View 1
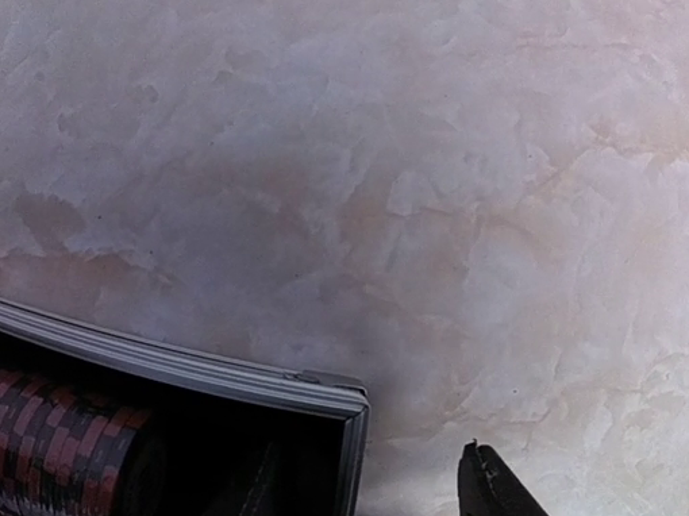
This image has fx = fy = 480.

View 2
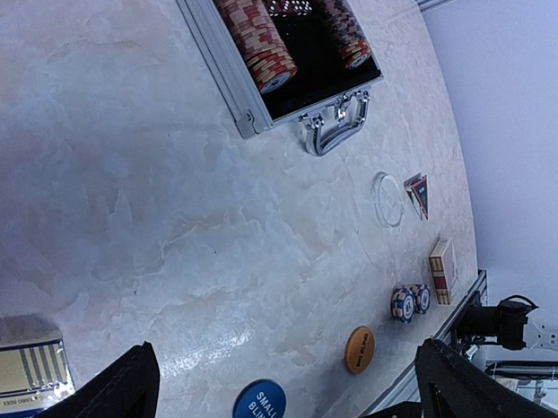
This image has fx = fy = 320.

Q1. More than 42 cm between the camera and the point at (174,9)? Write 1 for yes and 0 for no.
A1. 0

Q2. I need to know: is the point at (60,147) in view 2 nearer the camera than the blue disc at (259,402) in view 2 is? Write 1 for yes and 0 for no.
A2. 1

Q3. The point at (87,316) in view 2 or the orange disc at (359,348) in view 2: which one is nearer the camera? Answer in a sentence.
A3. For the point at (87,316) in view 2 versus the orange disc at (359,348) in view 2, closer to the camera is the point at (87,316) in view 2.

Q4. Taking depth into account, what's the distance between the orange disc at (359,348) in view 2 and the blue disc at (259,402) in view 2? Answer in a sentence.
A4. The Euclidean distance from the orange disc at (359,348) in view 2 to the blue disc at (259,402) in view 2 measures 12.6 cm.

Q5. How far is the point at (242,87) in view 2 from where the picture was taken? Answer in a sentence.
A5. The point at (242,87) in view 2 is at a depth of 20.1 cm.

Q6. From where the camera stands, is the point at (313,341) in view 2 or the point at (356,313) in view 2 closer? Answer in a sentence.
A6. Checking the point at (313,341) in view 2 against the point at (356,313) in view 2, the one with less depth is the point at (313,341) in view 2.

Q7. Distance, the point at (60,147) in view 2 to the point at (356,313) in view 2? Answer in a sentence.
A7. The vector from the point at (60,147) in view 2 to the point at (356,313) in view 2 has a length of 28.4 cm.

